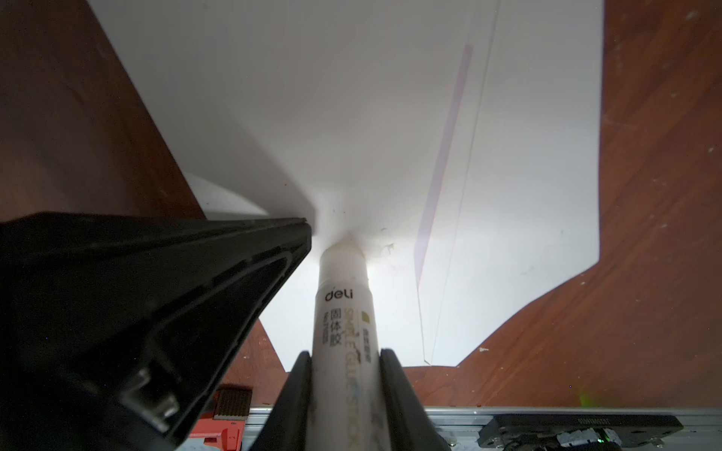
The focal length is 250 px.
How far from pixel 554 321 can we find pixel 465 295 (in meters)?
0.07

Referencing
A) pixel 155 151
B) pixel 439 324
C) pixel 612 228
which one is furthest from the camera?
pixel 439 324

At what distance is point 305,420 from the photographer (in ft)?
0.21

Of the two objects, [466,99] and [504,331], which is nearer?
[466,99]

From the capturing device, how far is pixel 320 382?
0.246 feet

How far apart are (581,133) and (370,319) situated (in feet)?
0.33

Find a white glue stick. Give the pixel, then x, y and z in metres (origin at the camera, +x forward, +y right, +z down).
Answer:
[343, 281], at (0.104, -0.001, 0.024)

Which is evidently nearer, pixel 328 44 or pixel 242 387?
pixel 328 44

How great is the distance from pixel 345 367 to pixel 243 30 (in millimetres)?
98

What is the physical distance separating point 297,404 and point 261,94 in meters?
0.09

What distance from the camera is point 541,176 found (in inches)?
3.97

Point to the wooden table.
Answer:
[660, 195]

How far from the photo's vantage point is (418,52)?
76mm

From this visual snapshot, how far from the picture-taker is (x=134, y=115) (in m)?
0.09

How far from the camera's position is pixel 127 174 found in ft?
0.33

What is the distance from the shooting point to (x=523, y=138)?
0.09 m

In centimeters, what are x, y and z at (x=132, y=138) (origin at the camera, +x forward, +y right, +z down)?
(9.1, -7.6, -2.7)

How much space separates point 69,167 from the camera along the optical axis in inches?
3.83

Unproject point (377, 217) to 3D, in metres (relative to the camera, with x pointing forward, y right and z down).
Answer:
(0.112, 0.014, -0.001)
